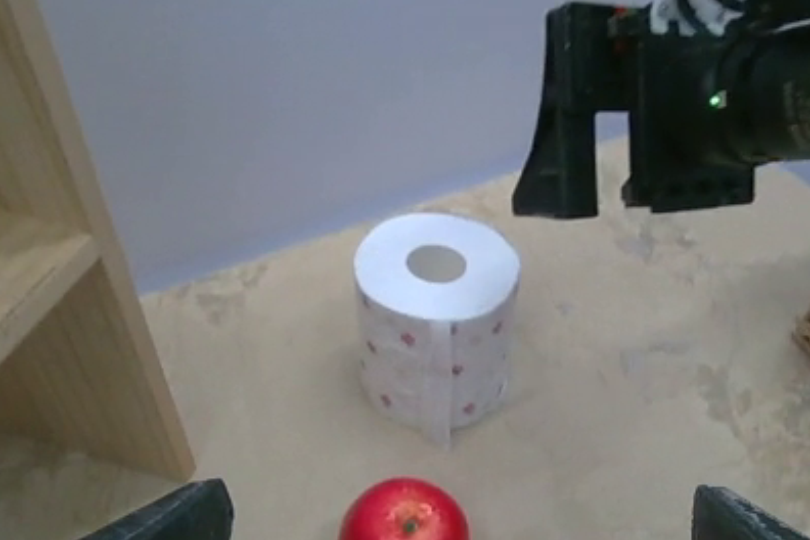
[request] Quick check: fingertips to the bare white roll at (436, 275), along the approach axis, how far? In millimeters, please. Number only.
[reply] 323
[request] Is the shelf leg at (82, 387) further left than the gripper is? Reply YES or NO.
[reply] YES
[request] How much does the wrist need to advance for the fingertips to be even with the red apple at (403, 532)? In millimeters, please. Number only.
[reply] 150
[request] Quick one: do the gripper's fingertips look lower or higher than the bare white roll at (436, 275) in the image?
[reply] lower
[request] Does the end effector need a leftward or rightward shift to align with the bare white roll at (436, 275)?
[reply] left
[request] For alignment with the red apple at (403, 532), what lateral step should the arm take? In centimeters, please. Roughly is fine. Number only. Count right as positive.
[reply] -5
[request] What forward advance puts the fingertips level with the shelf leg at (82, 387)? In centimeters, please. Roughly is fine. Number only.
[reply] 23
